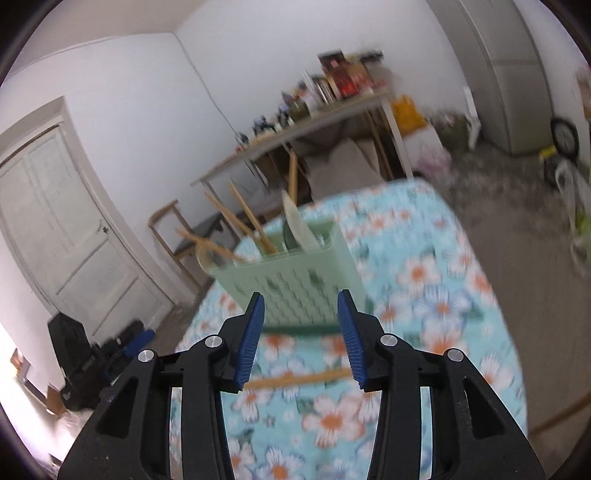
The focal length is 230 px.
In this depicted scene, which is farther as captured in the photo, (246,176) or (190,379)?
(246,176)

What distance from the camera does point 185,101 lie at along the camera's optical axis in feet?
5.820

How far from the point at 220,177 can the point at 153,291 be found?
124.7cm

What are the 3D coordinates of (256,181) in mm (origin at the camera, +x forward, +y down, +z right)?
(2227, -624, -459)

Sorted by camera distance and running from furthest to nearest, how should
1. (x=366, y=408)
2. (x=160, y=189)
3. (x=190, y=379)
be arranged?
(x=160, y=189) → (x=366, y=408) → (x=190, y=379)

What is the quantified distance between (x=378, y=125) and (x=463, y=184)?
795 millimetres

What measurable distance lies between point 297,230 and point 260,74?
2354mm

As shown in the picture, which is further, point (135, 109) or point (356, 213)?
point (135, 109)

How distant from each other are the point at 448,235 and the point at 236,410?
1.328ft

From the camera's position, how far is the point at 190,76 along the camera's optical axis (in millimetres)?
1820

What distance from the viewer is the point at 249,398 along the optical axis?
24.4cm

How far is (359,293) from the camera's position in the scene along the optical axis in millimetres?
265

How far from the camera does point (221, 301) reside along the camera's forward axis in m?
0.443

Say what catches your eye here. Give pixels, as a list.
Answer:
- white door (63, 229)

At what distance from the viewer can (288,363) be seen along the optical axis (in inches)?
10.67

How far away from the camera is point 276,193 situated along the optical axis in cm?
134.3

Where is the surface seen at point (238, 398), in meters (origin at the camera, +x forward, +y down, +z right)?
(0.250, 0.214, -0.087)

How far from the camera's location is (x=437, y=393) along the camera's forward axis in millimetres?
56
